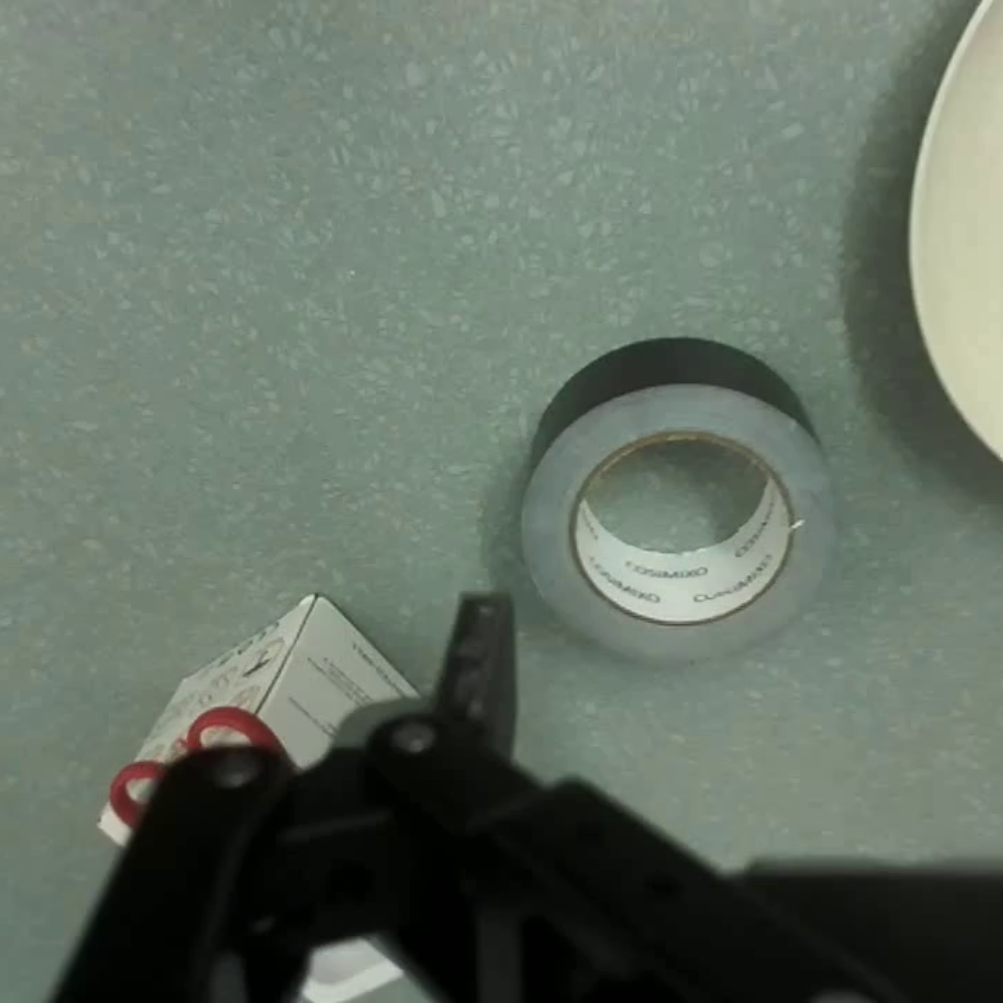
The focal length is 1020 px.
gripper opening for the tape roll @ (672, 608): 11.1 cm
